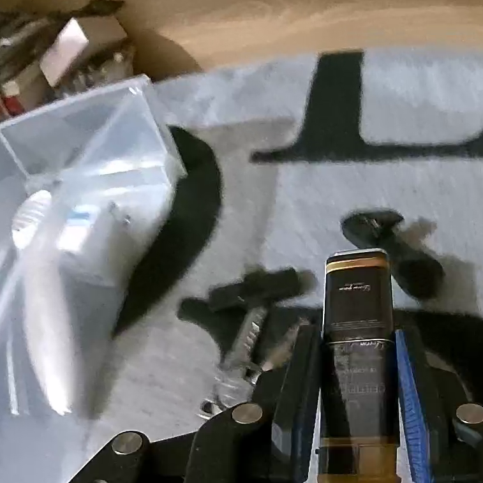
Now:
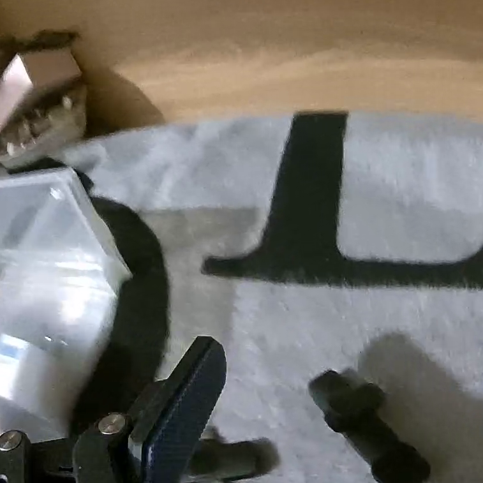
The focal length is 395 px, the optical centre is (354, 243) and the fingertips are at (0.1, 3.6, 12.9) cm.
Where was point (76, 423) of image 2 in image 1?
[135, 283]
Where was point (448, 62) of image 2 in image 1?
[445, 8]
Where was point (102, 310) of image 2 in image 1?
[162, 196]
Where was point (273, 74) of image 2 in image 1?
[297, 26]
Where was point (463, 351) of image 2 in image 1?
[467, 202]
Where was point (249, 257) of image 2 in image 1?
[288, 149]
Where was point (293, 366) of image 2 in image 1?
[327, 217]
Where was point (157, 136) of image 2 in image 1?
[201, 79]
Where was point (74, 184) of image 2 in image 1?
[146, 84]
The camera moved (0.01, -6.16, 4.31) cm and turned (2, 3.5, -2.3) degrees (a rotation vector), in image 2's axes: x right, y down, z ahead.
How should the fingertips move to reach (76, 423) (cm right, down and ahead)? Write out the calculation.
Same point in image 1: (135, 283)
Lens distortion: too large to triangulate
Depth by eye ≈ 13.9 cm
Right of the camera ≈ -13.2 cm
Down from the camera ≈ 8.6 cm
Offset = (right, down, depth) − fingertips = (-13.2, 8.6, 13.9) − (0.1, 3.6, 12.9) = (-13.3, 5.0, 1.0) cm
Is that point where the fingertips would close? no
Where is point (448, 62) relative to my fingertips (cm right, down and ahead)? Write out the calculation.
Same point in image 1: (445, 8)
Lens distortion: too large to triangulate
Depth by eye ≈ 27.9 cm
Right of the camera ≈ 7.4 cm
Down from the camera ≈ -14.1 cm
Offset = (right, down, depth) − fingertips = (7.4, -14.1, 27.9) − (0.1, 3.6, 12.9) = (7.3, -17.7, 15.0) cm
Is that point where the fingertips would close? no
